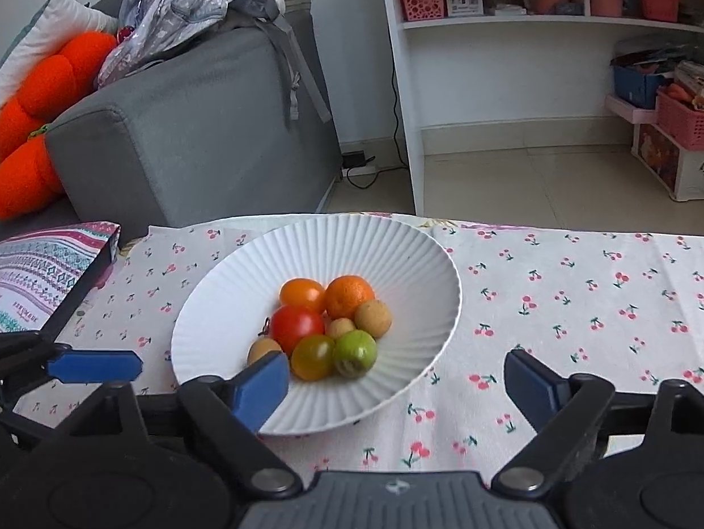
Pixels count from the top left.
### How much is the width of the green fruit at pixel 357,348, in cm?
2.5 cm

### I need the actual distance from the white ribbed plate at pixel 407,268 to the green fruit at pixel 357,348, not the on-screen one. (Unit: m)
0.091 m

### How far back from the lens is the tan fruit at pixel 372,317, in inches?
10.7 in

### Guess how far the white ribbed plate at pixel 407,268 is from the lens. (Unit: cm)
31.5 cm

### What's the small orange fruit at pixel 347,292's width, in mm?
35 mm

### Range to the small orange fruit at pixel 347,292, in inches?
11.5 in

